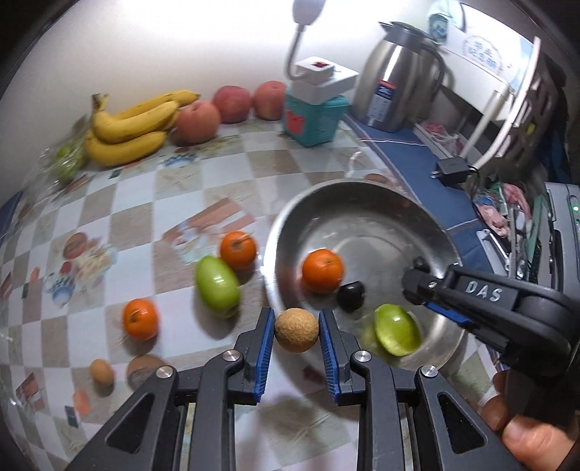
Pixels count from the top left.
**To touch the small tan fruit at (x=297, y=326), would the camera have to travel farther than the orange at (x=323, y=269) is from it?**
No.

**Starting your eye at the green fruit at (x=216, y=282) in the image and moving it to the orange at (x=323, y=269), does your gaze move left or right?**
Right.

**Counting the green fruit at (x=216, y=282) and the orange at (x=323, y=269), how many lie further right in the image than the orange at (x=323, y=269): one or none?**
None.

**Suppose someone insists the green fruit at (x=216, y=282) is not closer to the camera than the small tan fruit at (x=297, y=326). Are they right or wrong?**
Right.

